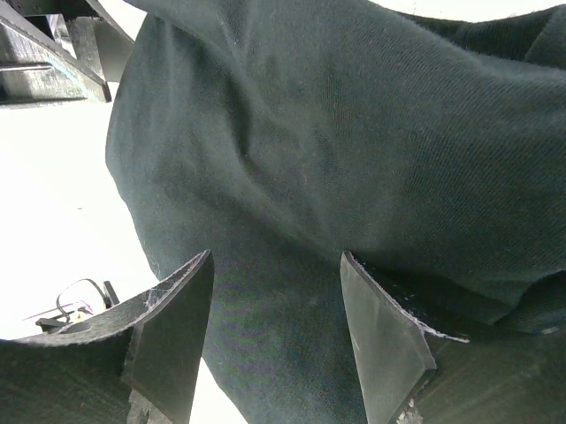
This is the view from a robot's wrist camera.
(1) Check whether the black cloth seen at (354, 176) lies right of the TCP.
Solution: yes
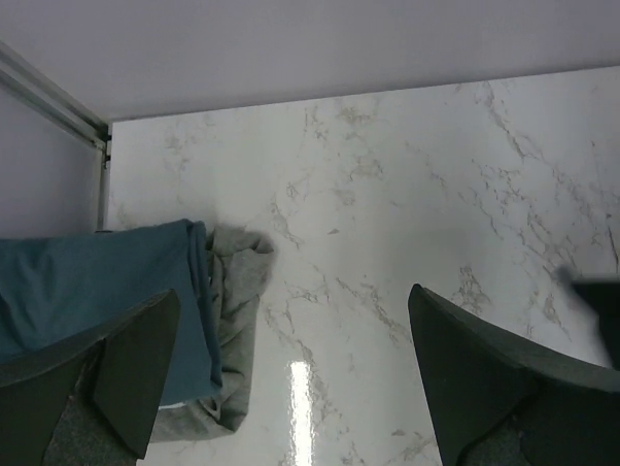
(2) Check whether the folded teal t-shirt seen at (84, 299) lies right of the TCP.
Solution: no
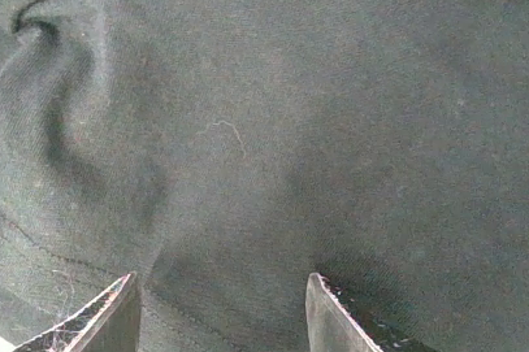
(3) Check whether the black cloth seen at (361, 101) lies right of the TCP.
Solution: yes
